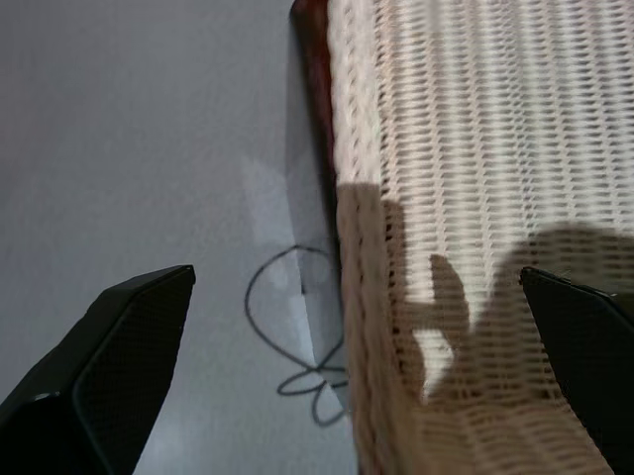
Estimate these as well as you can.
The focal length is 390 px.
Of the point at (397, 167) and the point at (235, 406), the camera is closer to the point at (397, 167).
Of the point at (357, 34) and the point at (460, 112), the camera is farther from the point at (460, 112).
How much farther the point at (22, 262) is than the point at (439, 305) from the camera: 38 cm.
The point at (215, 34) is at a depth of 59 cm.
Taking depth into account, the point at (215, 34) and the point at (439, 305) are 57 cm apart.
